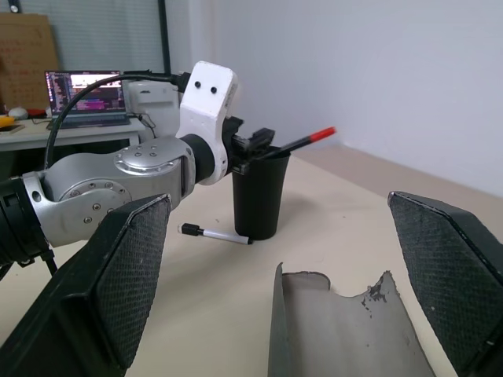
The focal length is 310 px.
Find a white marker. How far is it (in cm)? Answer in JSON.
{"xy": [191, 229], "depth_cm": 43.6}
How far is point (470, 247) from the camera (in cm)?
6.4
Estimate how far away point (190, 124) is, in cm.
29.5
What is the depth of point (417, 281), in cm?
8.3
